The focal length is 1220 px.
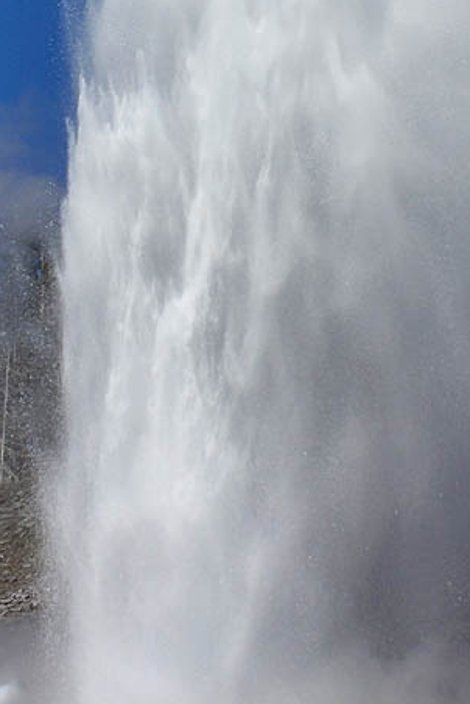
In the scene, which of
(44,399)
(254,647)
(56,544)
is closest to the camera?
(254,647)

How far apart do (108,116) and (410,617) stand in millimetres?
10046

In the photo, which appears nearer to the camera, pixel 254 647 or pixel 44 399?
pixel 254 647

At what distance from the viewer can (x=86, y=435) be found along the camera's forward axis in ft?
64.8

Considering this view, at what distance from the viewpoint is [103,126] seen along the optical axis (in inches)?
834

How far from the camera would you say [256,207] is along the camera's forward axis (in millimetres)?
19392

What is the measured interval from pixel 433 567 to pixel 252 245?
753 centimetres

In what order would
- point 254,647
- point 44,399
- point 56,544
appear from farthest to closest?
1. point 44,399
2. point 56,544
3. point 254,647

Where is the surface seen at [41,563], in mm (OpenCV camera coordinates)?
(-5360, 5790, 34046)

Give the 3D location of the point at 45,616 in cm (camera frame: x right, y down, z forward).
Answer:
(-483, 668, 3156)

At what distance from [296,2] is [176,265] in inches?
196

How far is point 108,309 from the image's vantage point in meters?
20.0

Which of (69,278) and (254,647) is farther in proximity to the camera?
(69,278)

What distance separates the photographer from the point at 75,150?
2159 centimetres

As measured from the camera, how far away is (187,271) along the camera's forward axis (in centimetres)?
1930

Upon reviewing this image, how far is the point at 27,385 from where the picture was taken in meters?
47.0

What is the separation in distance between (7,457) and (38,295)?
22.3 ft

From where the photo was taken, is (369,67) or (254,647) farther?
(369,67)

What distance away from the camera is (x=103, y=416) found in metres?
19.3

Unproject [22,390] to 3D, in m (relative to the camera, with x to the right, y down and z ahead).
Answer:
(-8.21, 1.47, 47.03)

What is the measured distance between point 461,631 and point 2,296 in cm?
3018

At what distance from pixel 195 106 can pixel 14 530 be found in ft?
71.8

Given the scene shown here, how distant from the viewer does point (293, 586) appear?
59.7 feet
